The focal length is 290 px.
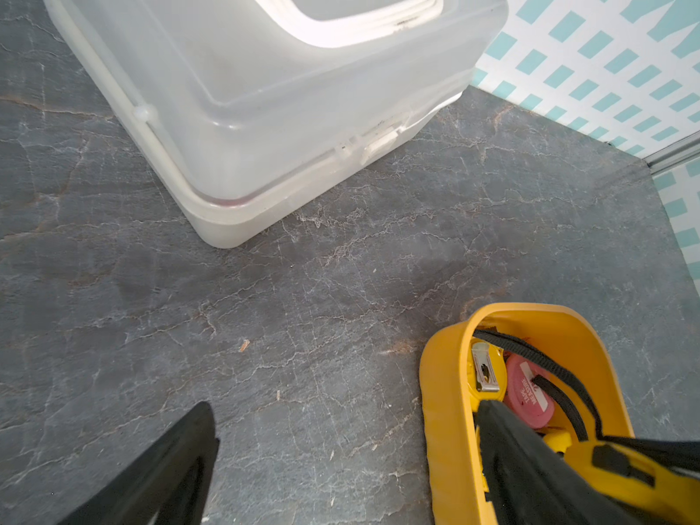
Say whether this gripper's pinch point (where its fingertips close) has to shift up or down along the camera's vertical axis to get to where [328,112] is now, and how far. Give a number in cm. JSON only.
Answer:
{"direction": "up", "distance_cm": 11.7}

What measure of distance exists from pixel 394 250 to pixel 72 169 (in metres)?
0.246

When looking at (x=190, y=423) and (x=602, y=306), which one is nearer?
(x=190, y=423)

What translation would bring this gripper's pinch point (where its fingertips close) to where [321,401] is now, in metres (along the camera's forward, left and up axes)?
(0.115, 0.018, -0.045)

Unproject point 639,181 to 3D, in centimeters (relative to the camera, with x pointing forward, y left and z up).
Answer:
(54.6, -53.0, 14.0)

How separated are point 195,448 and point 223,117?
102 millimetres

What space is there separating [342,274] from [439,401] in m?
0.113

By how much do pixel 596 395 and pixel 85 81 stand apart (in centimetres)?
46.0

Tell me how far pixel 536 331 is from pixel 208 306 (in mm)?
275

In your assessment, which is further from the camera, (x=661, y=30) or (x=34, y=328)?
(x=661, y=30)

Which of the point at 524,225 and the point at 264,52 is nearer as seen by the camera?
the point at 264,52

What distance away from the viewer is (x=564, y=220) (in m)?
0.406

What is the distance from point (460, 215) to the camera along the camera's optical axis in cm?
32.5

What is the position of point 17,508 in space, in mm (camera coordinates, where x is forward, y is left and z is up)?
(141, 161, -111)

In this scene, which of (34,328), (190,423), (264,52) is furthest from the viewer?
(34,328)

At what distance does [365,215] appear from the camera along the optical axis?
273mm

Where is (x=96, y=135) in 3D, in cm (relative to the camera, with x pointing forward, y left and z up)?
(19.9, 17.8, 8.4)

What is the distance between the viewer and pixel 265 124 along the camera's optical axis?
0.383 feet

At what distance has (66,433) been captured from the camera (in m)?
0.155

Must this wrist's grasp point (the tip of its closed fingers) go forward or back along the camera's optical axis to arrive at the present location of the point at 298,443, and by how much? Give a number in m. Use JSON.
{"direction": "forward", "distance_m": 0.102}

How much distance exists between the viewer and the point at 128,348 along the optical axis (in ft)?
0.575

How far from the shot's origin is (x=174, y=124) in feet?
0.379

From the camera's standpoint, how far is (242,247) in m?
0.219

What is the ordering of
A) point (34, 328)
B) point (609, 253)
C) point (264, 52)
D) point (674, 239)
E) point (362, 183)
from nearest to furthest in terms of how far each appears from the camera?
point (264, 52) → point (34, 328) → point (362, 183) → point (609, 253) → point (674, 239)

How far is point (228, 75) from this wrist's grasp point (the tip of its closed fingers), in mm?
120

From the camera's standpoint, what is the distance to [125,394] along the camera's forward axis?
169 mm

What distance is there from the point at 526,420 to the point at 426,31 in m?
0.281
